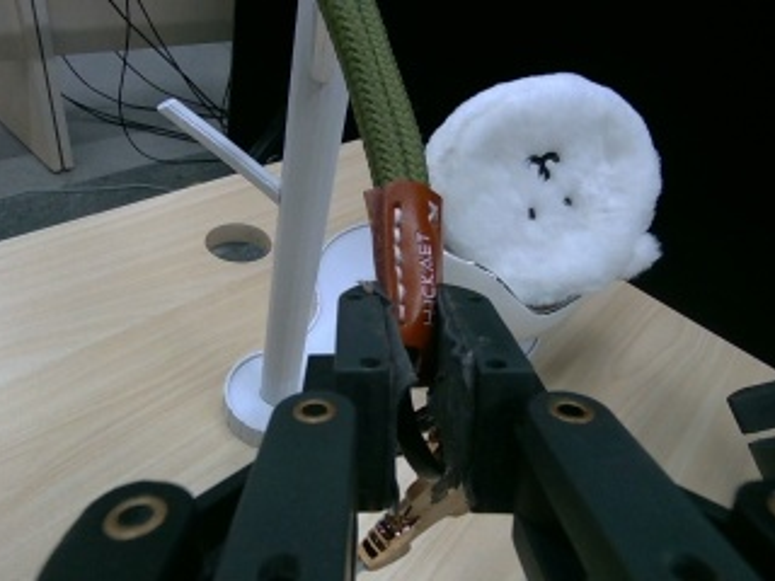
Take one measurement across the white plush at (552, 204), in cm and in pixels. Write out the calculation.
Physical size ≈ 12.3 cm
Endpoints: (523, 78), (573, 295)
Size in pixels = sqrt((573 - 523)^2 + (295 - 78)^2) = 223 px
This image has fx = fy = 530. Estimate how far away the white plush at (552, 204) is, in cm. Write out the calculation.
Depth = focal length * physical size / size in pixels = 530 * 12.3 / 223 = 29.2 cm
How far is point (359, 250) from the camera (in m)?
0.392
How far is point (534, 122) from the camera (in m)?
0.283
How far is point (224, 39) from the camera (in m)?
1.584
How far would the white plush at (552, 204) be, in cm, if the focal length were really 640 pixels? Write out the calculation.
Depth = focal length * physical size / size in pixels = 640 * 12.3 / 223 = 35.3 cm
